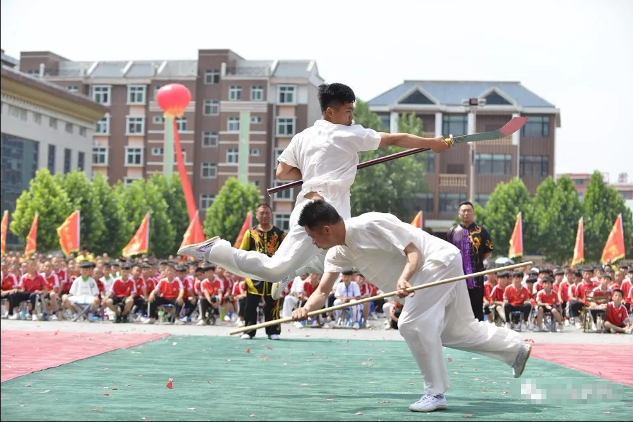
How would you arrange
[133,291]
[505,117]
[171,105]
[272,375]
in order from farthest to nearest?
[505,117]
[171,105]
[133,291]
[272,375]

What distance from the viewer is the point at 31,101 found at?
57000mm

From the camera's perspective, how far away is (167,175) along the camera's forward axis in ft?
232

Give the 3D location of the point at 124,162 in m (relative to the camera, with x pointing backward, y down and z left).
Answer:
(-73.31, -3.68, 14.63)

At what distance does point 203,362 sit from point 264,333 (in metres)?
5.24

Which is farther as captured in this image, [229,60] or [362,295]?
[229,60]

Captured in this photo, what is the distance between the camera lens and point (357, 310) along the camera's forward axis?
776 inches

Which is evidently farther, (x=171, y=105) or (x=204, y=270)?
(x=171, y=105)

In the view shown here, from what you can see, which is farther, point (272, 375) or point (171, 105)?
point (171, 105)

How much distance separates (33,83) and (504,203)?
29.5 m

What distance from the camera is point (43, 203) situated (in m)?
46.2

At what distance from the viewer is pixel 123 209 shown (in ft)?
175

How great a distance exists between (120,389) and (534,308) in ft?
45.2

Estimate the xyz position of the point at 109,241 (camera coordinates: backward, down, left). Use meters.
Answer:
(-51.34, 1.63, 11.02)

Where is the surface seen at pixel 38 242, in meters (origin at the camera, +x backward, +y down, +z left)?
(-45.75, 1.52, 13.21)

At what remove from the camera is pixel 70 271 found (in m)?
21.6

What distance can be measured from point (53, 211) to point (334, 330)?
3123 cm

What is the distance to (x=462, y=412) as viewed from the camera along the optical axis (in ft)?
19.8

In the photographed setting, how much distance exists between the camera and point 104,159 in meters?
74.0

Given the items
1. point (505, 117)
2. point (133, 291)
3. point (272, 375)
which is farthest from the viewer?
point (505, 117)

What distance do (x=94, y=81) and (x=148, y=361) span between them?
65.0m

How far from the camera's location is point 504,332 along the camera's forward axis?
6.62 m

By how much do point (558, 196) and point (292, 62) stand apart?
886 inches
